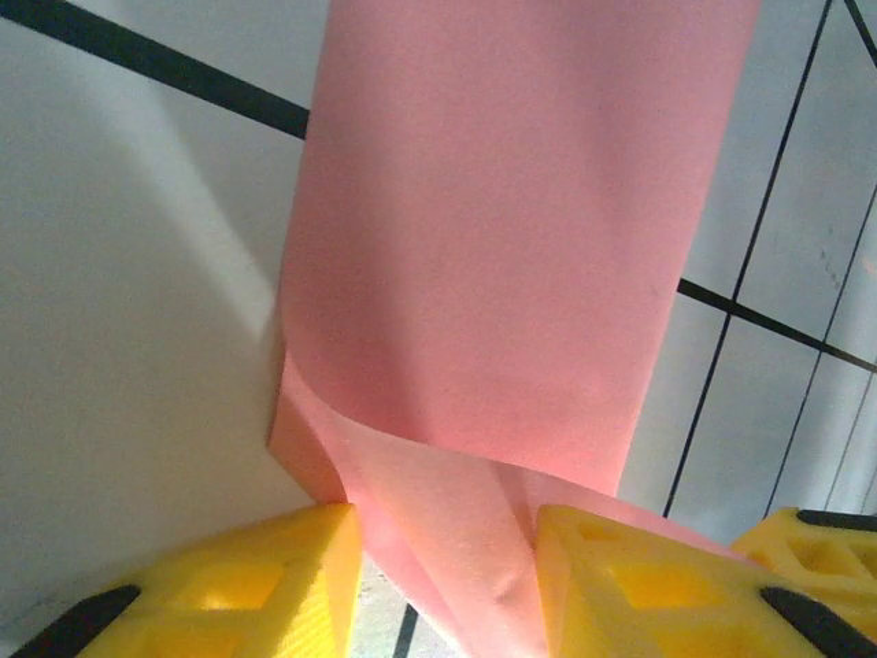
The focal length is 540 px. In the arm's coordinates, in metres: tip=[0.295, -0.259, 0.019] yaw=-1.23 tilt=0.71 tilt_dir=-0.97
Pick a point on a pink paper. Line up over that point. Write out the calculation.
Pink paper: at (510, 158)
Going straight down, the gripper lands at: (429, 518)
Offset right in the picture ~ 0.022 m
Offset up in the picture ~ 0.061 m
Picture right, in the arm's axes = (cos(yaw), sin(yaw)) = (cos(-1.23), sin(-1.23)) = (0.334, -0.942)
Picture up, in the arm's axes = (-sin(yaw), cos(yaw)) = (0.942, 0.334)
Move = offset right * picture right + offset up * picture up = 0.022 * (0.334, -0.942) + 0.061 * (0.942, 0.334) = (0.065, 0.000) m
New position = tip + move = (0.295, -0.259) + (0.065, 0.000) = (0.360, -0.259) m
Distance to move = sqrt(0.065**2 + 0.000**2) = 0.065 m
Lined up before the move (within 0.02 m)? 0.065 >= 0.02, so no
